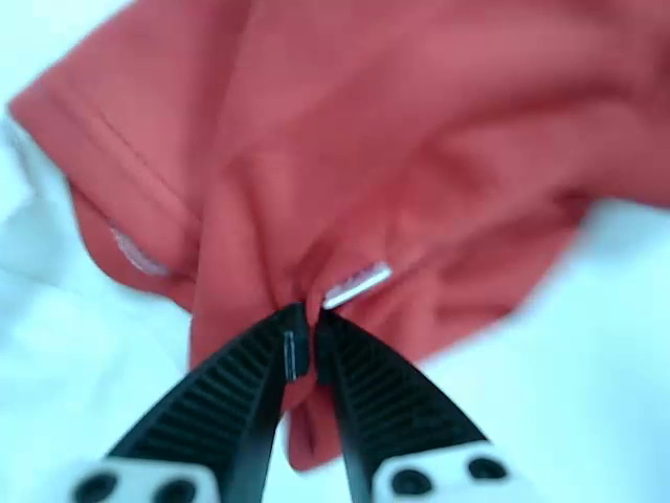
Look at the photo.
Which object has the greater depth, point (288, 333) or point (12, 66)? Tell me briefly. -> Point (12, 66) is the farther one.
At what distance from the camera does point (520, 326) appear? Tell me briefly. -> Depth: 15.5 cm.
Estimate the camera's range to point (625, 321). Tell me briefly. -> I'd estimate 15.1 cm.
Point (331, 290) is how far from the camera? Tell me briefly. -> That's 13.3 cm.
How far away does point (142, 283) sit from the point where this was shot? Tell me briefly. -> The camera is 14.4 cm from point (142, 283).
